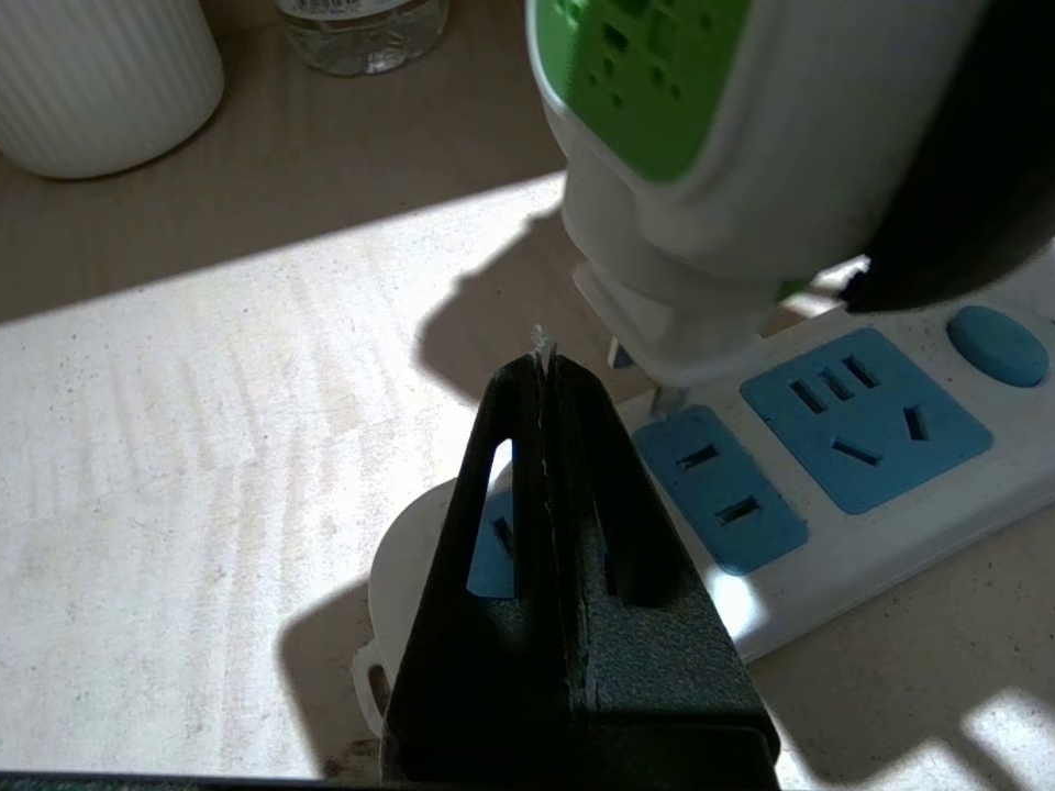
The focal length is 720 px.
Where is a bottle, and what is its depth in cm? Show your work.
Location: (358, 36)
Edges: (288, 37), (436, 37)
Size in the image = 436 - 288 = 148 px
Real size ~ 6.1 cm
Distance from the camera = focal length * real size / size in the image = 720 * 6.1 / 148 = 29.7 cm
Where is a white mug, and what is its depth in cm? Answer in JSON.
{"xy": [85, 78], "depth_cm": 24.6}
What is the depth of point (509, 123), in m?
0.265
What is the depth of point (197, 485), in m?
0.185
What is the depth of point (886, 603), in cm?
14.9
